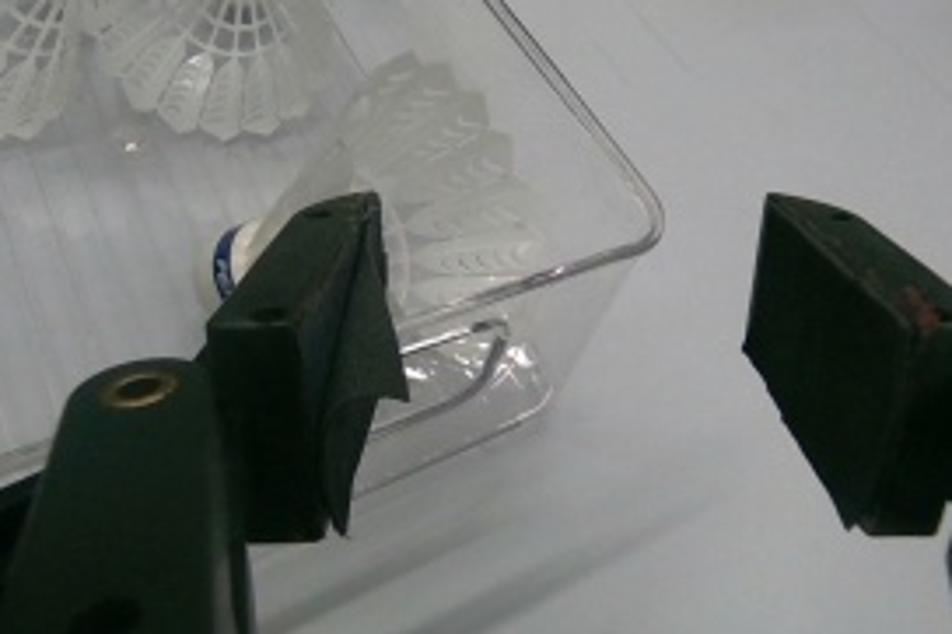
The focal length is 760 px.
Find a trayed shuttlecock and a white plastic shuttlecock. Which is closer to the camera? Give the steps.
Trayed shuttlecock: pixel (414, 152), depth ~ 17.4 cm
White plastic shuttlecock: pixel (208, 22), depth ~ 23.9 cm
Depths: 17.4 < 23.9
Closer to the camera: trayed shuttlecock
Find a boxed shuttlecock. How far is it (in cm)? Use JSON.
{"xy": [113, 64], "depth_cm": 21.3}
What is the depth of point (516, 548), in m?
0.18
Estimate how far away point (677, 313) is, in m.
0.23
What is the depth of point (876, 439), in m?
0.09
